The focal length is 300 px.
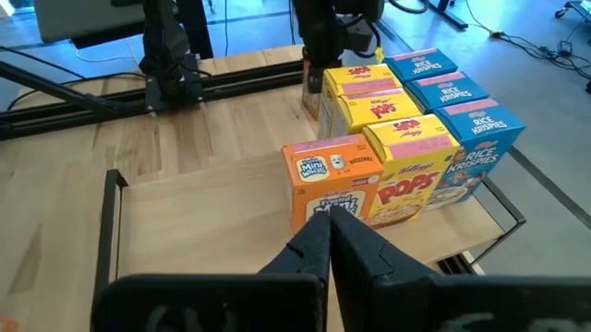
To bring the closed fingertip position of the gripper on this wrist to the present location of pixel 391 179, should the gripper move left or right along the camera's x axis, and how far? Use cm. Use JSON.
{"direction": "right", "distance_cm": 6.6}

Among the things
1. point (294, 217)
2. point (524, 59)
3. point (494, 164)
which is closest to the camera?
point (294, 217)

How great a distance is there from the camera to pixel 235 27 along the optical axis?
8.914 ft

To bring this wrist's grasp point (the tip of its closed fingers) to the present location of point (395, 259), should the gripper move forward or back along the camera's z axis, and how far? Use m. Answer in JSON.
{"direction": "back", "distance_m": 0.044}

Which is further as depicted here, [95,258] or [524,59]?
[524,59]

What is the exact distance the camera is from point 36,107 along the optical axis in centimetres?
65.1

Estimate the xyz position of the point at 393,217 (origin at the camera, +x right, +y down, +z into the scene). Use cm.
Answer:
(9.9, 5.5, 31.9)

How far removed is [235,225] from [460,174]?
243 millimetres

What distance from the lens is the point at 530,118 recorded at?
7.143ft

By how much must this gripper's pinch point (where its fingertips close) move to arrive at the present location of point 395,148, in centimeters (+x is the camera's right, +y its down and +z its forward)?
(6.5, -3.2, 13.2)

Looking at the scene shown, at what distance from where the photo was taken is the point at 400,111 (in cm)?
27.3

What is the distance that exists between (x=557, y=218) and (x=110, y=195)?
201.8cm

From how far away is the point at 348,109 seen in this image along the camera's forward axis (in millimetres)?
275

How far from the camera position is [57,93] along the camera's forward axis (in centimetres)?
58.3

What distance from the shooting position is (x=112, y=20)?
869 mm

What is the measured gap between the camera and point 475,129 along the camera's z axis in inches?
10.34

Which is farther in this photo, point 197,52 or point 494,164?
point 197,52

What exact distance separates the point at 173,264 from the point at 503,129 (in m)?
0.34

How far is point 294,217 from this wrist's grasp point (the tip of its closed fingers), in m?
0.15

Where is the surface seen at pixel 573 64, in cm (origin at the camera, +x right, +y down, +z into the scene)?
(246.0, -92.2, 267.8)

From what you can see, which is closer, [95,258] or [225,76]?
[95,258]

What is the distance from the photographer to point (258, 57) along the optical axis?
0.83m

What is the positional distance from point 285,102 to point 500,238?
0.51m

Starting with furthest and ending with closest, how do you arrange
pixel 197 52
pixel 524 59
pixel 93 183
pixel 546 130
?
pixel 524 59 → pixel 546 130 → pixel 197 52 → pixel 93 183

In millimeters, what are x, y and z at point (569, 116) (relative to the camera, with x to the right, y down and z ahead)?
(1977, -365, 2187)

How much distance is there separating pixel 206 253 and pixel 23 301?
12.59 inches

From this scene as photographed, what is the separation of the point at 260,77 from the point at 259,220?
20.30 inches
